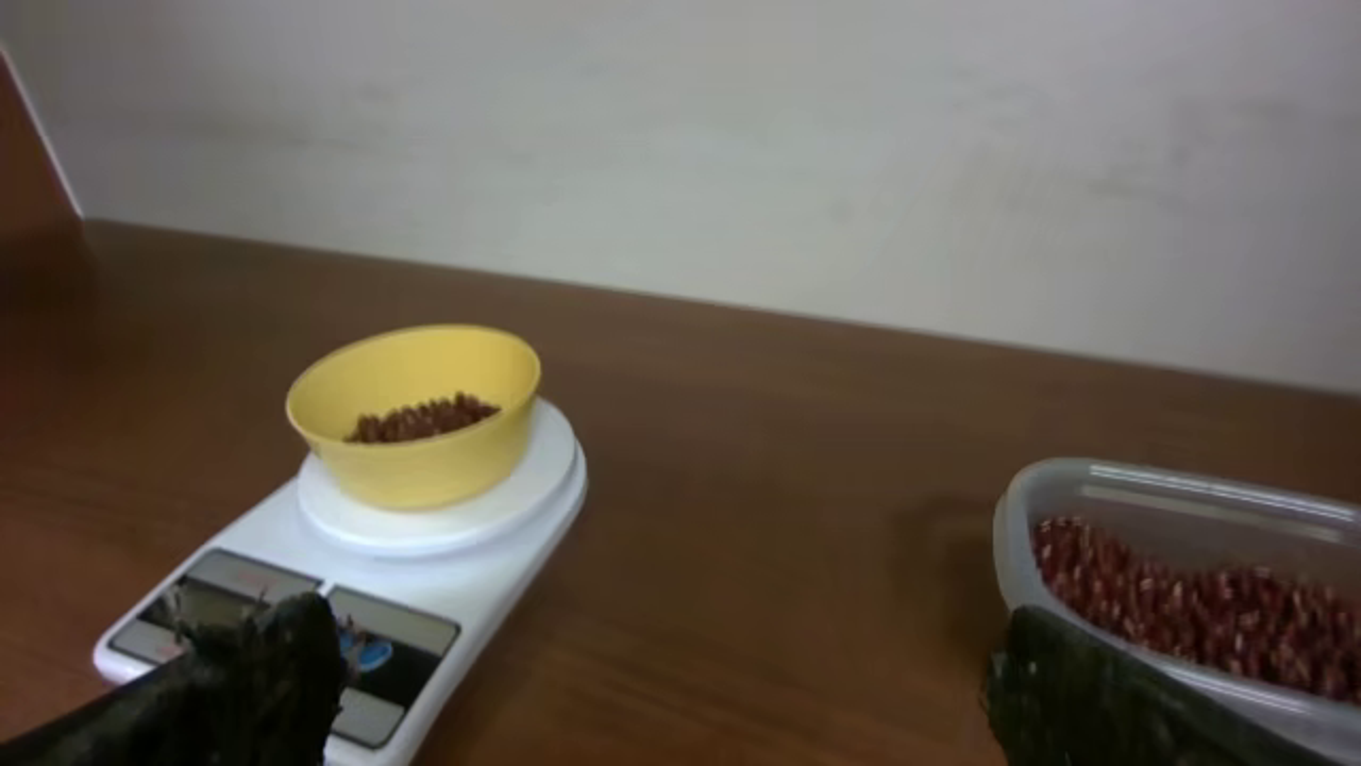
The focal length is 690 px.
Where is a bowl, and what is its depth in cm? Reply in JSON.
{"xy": [409, 364], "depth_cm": 39.0}
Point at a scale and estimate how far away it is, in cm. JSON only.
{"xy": [422, 573], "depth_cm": 31.0}
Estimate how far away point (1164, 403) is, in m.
0.492
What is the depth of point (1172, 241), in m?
0.500
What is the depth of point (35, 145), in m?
0.840
